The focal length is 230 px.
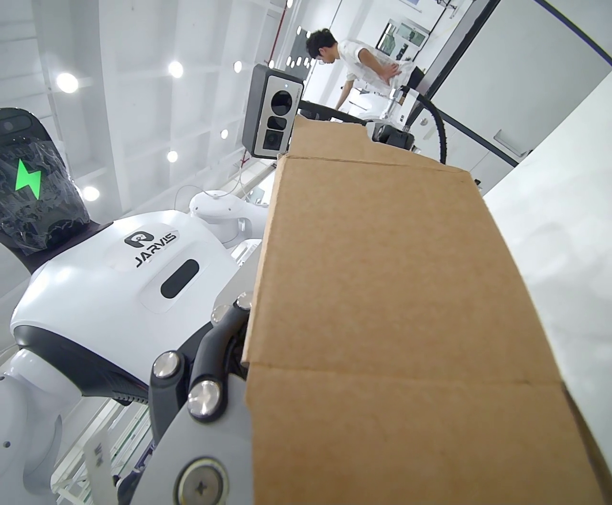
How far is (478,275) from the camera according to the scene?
6.9 centimetres

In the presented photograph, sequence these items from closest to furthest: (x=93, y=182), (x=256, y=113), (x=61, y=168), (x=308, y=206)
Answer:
(x=308, y=206), (x=256, y=113), (x=61, y=168), (x=93, y=182)

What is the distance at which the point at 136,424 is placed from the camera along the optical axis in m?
4.188

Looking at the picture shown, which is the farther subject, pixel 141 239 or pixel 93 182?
pixel 93 182

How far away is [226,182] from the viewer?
21.639 ft

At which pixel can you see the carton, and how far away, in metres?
(383, 312), 0.064 metres

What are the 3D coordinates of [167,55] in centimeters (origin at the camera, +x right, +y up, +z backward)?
(-217.5, 314.5, -359.7)

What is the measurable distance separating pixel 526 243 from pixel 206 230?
56.2cm

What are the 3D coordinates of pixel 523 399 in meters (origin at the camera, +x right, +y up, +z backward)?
(0.055, -0.038, -0.051)

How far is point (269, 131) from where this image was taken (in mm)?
190

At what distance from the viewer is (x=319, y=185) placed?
9.2 cm

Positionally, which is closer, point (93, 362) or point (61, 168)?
point (93, 362)

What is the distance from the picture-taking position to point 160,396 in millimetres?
66

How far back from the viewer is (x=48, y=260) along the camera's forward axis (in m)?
0.320

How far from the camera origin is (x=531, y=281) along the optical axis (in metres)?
0.336

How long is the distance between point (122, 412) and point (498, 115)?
662.7 cm

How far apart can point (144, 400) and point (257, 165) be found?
7428 mm

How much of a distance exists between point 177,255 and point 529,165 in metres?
0.701
